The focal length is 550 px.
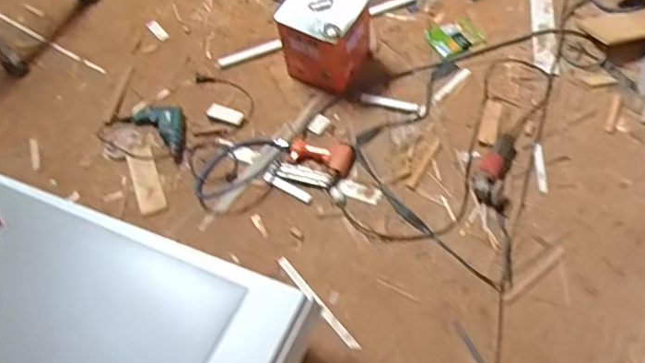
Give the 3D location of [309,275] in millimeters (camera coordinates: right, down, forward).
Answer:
(-36, 263, 1523)

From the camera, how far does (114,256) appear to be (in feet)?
4.604

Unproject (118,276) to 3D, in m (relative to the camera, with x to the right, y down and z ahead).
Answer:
(-0.511, 0.242, 1.403)

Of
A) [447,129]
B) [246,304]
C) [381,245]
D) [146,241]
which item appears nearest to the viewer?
[246,304]

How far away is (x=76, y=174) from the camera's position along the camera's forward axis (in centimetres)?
183.5

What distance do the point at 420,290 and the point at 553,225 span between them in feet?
1.451

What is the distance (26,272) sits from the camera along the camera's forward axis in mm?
1381

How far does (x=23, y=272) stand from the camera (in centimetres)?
138.2

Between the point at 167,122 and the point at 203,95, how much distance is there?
0.556 feet

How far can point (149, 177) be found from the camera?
67.86 inches

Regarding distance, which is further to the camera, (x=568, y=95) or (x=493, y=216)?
(x=568, y=95)

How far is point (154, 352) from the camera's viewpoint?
1.327 metres

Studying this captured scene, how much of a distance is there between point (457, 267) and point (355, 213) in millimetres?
337

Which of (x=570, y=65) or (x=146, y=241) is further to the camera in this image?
(x=570, y=65)

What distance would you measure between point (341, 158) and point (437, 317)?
56.0 cm

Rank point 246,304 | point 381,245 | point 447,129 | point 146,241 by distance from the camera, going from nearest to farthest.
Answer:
1. point 246,304
2. point 146,241
3. point 381,245
4. point 447,129

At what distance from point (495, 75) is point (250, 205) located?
3.076ft

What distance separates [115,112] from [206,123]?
1.135 ft

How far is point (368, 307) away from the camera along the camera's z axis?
1.471 meters

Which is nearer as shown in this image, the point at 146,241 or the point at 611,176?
the point at 146,241

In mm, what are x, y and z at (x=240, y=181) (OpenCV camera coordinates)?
(-252, 1, 1720)

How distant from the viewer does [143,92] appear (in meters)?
2.029

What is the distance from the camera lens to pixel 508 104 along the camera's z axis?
5.889 ft
